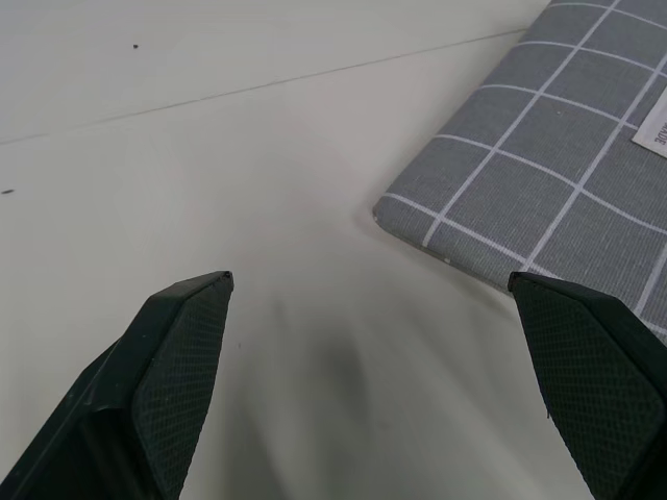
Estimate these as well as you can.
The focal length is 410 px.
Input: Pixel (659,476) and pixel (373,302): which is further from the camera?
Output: pixel (373,302)
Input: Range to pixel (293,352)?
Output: 138 mm
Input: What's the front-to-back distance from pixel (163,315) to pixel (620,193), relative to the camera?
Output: 83 mm
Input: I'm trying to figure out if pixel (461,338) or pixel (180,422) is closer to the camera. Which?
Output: pixel (180,422)
